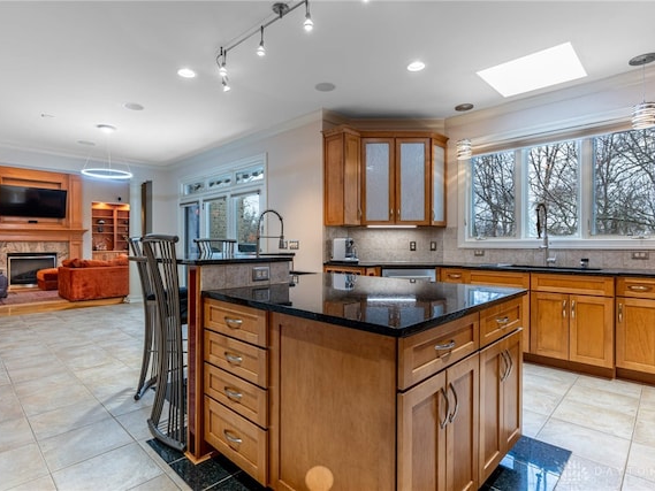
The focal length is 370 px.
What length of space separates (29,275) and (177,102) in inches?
311

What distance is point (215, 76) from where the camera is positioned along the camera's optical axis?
357cm

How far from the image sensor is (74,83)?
364cm

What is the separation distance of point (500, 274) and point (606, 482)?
2084mm

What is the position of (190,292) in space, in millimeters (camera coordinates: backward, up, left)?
(-1948, -250, 730)

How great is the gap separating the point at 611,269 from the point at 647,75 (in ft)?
5.86

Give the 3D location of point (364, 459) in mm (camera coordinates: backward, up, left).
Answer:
(-1255, -720, -122)

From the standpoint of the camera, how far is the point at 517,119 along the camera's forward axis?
422 centimetres

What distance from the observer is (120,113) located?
4.52m

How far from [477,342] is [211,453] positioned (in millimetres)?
1493

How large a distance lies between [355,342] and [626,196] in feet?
12.4

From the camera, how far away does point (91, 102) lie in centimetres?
415

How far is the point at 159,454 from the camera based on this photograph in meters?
1.99

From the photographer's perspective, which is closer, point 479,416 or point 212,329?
point 479,416

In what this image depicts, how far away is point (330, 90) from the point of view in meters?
3.93

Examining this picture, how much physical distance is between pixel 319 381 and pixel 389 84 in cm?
326

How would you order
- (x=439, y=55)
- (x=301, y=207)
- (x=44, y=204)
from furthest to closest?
(x=44, y=204) > (x=301, y=207) > (x=439, y=55)

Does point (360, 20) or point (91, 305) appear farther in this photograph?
point (91, 305)

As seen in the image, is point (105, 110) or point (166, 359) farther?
point (105, 110)

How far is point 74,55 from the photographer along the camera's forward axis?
3.10 metres

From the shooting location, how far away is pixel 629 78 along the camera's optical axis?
3543 millimetres

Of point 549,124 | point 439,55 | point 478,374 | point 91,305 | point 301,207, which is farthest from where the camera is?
point 91,305

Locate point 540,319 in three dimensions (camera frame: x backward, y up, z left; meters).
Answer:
(-3.49, -0.68, -1.95)
